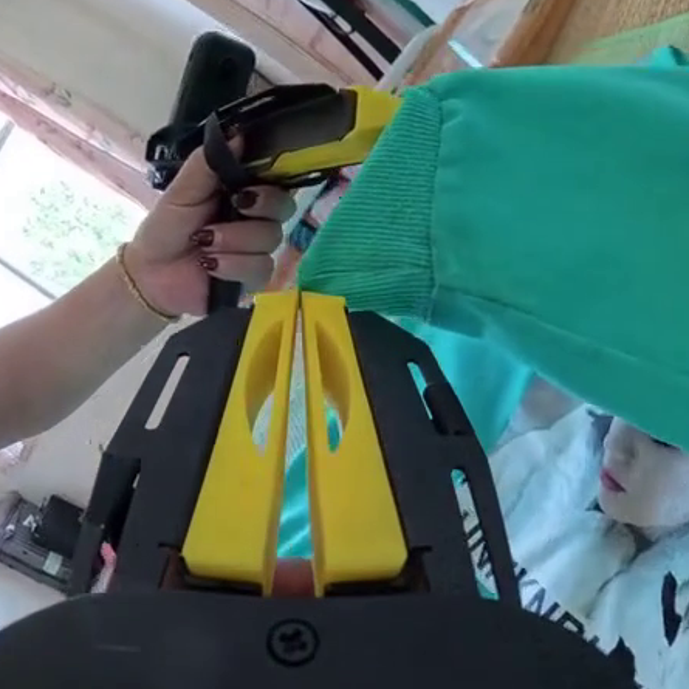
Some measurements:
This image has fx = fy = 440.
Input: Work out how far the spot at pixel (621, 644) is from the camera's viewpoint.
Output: 6.6 inches
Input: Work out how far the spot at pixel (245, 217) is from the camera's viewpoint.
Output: 8.5 inches
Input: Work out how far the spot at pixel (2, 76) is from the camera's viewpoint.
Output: 90.8 inches
